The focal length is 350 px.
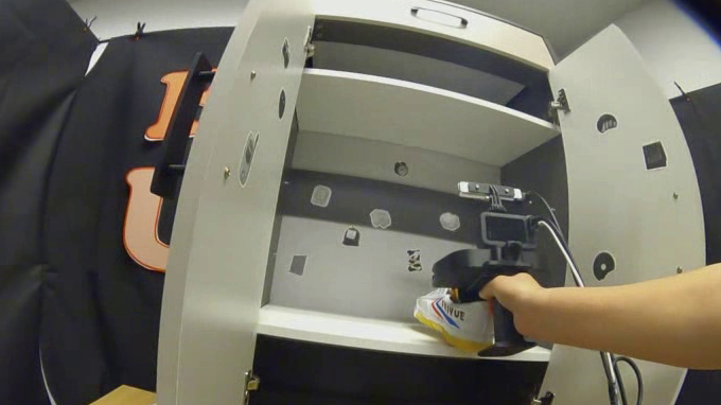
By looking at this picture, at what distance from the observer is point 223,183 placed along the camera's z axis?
0.726 feet

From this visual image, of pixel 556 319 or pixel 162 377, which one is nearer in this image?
pixel 162 377

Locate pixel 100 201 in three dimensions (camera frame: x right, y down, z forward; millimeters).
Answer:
(-748, -50, 787)

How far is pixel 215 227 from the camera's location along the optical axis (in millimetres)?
214

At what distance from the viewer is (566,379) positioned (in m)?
0.37

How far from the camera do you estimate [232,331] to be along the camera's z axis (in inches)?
10.67

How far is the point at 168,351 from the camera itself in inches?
6.02

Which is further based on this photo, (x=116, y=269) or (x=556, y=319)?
(x=116, y=269)

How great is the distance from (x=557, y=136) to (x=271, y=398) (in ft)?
2.59

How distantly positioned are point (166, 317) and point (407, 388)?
2.149ft

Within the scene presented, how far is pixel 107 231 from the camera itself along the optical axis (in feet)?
2.51

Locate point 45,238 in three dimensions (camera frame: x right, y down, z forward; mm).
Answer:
(-864, 47, 641)

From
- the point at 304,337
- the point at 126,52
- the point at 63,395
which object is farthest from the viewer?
the point at 126,52

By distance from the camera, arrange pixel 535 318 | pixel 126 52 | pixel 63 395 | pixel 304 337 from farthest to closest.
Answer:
1. pixel 126 52
2. pixel 63 395
3. pixel 304 337
4. pixel 535 318

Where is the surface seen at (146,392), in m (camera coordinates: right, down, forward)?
(-0.573, 0.563, 0.642)

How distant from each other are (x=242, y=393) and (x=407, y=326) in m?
0.35

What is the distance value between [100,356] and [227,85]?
3.348ft

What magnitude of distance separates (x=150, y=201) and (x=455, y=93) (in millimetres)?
785

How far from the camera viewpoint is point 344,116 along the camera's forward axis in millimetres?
688

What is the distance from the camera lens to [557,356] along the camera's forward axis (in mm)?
412

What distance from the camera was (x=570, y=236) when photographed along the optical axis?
0.48m

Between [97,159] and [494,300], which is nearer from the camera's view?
[494,300]

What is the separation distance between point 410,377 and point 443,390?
0.10 m
